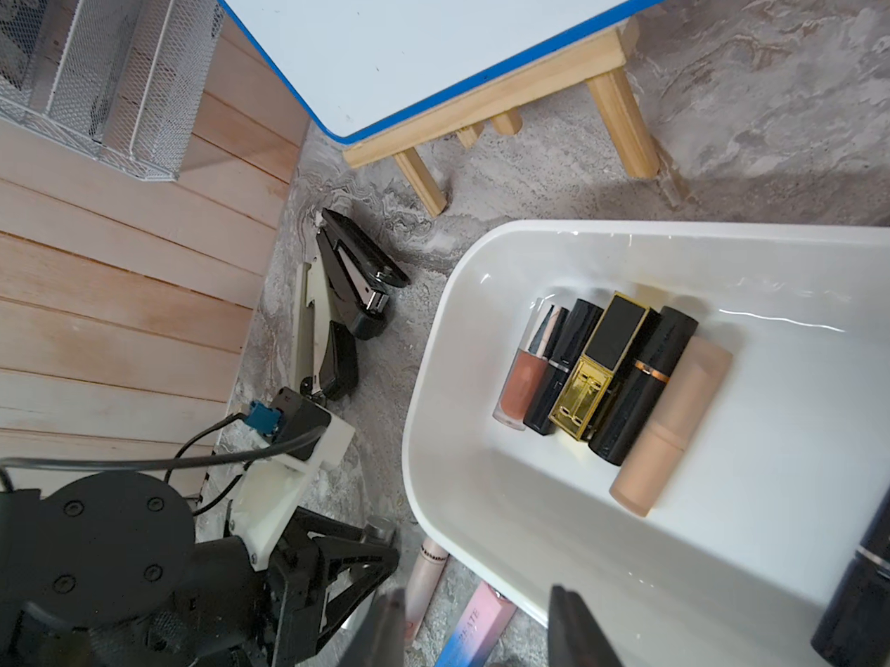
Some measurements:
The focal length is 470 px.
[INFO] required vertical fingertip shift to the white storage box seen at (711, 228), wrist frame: Up: 47 millimeters
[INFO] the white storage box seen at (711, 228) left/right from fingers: Right: 86 millimeters
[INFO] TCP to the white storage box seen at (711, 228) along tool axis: 119 millimeters
